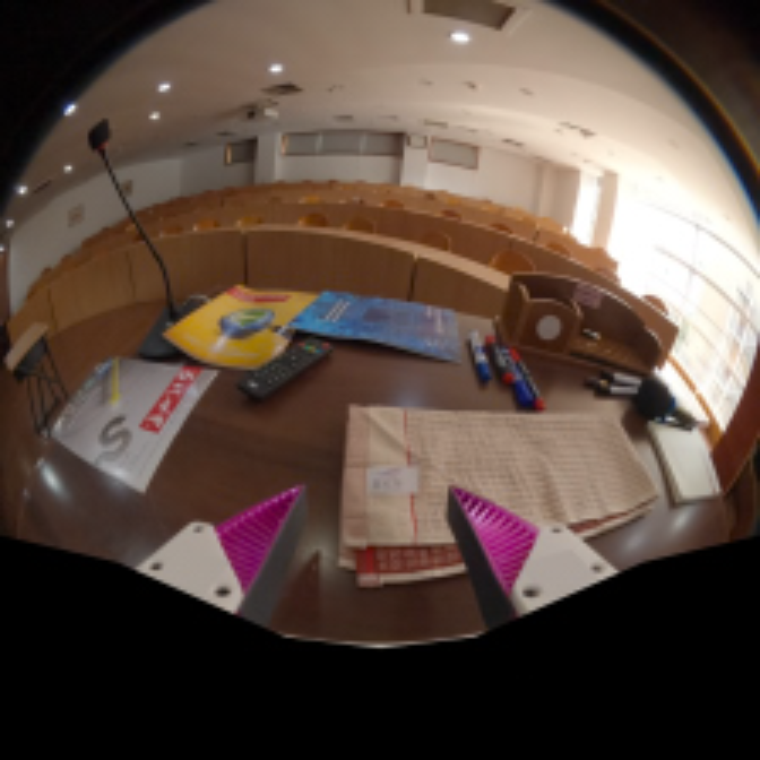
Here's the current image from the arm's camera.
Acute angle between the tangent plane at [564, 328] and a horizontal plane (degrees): 85
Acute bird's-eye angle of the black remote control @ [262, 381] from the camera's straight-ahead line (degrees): 25
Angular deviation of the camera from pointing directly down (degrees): 53
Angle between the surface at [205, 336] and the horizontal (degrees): 24
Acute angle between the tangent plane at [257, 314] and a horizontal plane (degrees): 1
